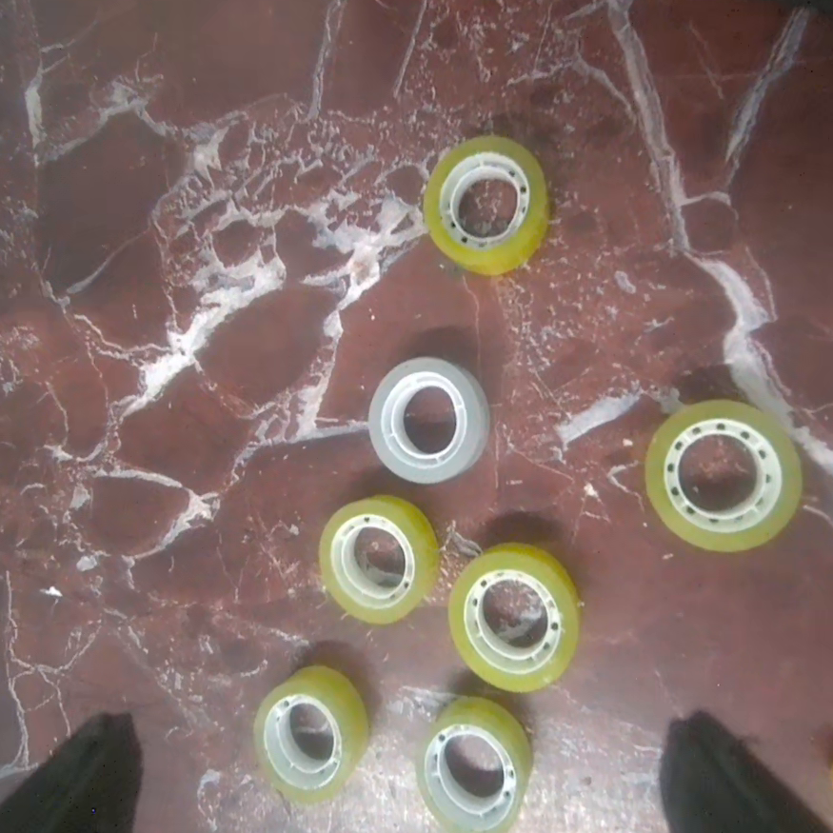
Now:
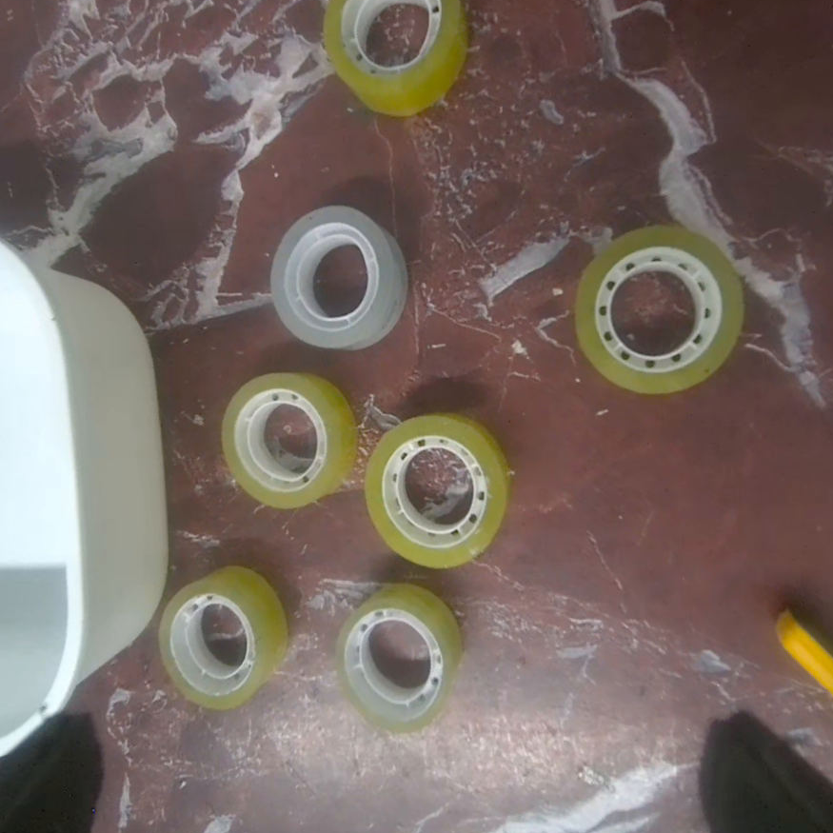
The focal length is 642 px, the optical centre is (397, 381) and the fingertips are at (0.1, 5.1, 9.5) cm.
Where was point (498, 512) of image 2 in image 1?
[570, 645]
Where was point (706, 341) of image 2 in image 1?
[767, 506]
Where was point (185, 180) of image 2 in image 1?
[291, 315]
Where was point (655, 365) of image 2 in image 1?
[718, 523]
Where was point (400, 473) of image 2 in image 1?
[479, 598]
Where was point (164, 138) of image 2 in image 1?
[273, 277]
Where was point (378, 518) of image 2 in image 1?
[458, 639]
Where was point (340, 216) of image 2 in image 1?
[432, 366]
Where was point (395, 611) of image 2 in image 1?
[472, 727]
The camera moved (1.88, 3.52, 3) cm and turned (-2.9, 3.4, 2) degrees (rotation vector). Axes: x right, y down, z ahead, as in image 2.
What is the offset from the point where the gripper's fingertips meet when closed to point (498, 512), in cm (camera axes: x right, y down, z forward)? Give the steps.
Same point in image 1: (570, 645)
Lens distortion: small, but non-square pixels can throw off triangulation
Depth ≈ 21.1 cm
Right of the camera ≈ 3.3 cm
Down from the camera ≈ 4.0 cm
From the fingertips = (right, down, depth) - fingertips = (3.3, 4.0, 21.1) - (0.1, 5.1, 9.5) = (3.2, -1.1, 11.6) cm
Between the fingers? no
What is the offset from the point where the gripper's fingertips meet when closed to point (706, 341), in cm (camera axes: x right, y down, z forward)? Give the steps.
Same point in image 1: (767, 506)
Lens distortion: small, but non-square pixels can throw off triangulation
Depth ≈ 19.4 cm
Right of the camera = (x - centre x) * depth / focal length = (706 - 397) * 19.4 / 642 = 9.3 cm
Down from the camera = (y - centre y) * depth / focal length = (341 - 381) * 19.4 / 642 = -1.2 cm
From the fingertips = (right, down, depth) - fingertips = (9.3, -1.2, 19.4) - (0.1, 5.1, 9.5) = (9.2, -6.3, 9.9) cm
Between the fingers? no
